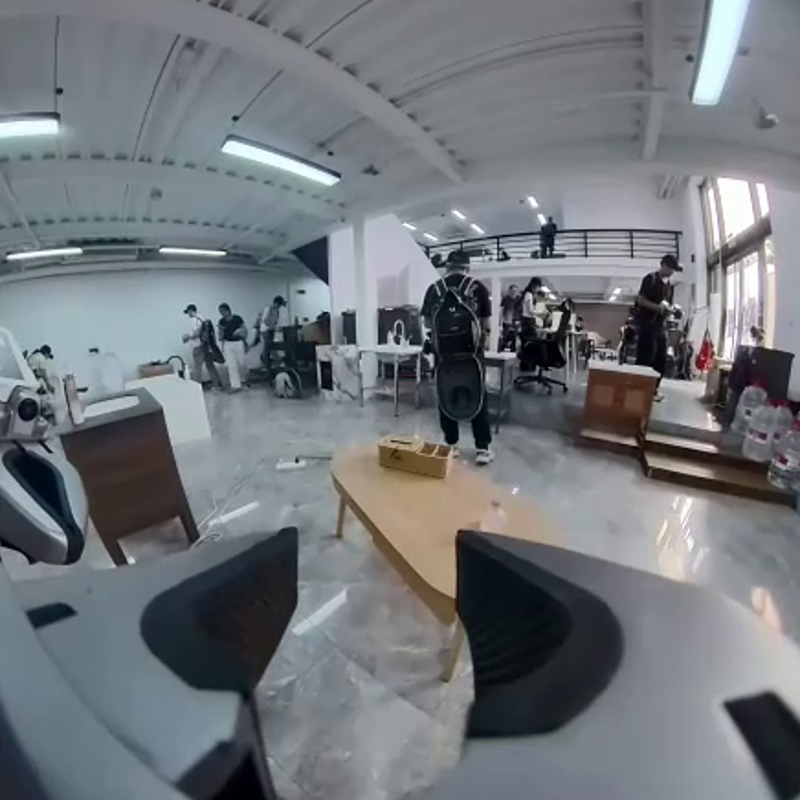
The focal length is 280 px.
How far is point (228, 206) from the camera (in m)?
3.22
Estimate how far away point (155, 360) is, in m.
4.67
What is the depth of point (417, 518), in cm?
85.3
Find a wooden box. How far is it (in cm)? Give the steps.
Position in the image: (417, 455)
Edges: (377, 449), (448, 463)
Span in pixels = √((448 − 377)² + (463 − 449)²) = 72 px
Actual span ≈ 30.0 cm
Distance from the camera = focal length × actual span ÷ span in pixels = 280 × 30.0 ÷ 72 = 116.7 cm
